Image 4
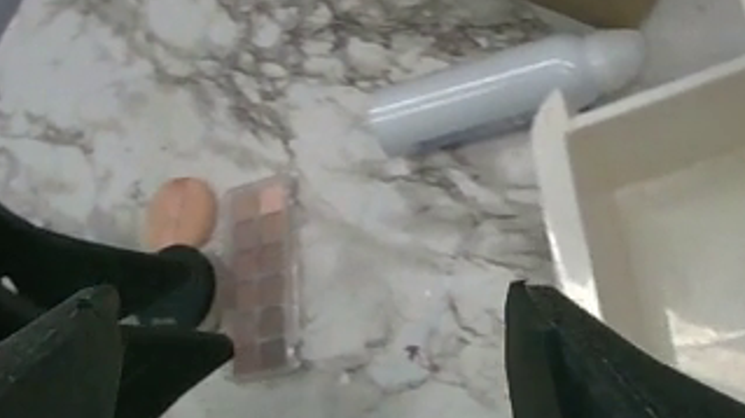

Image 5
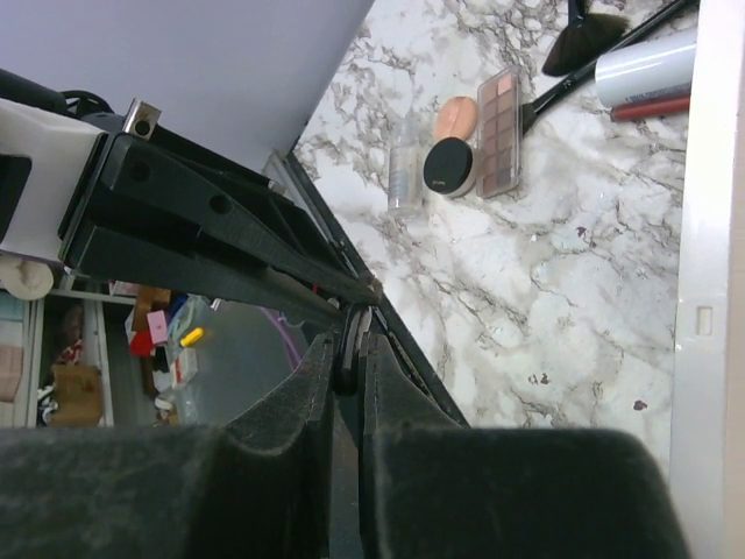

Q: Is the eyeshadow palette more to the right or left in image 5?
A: Right
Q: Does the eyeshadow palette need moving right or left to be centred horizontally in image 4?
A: Right
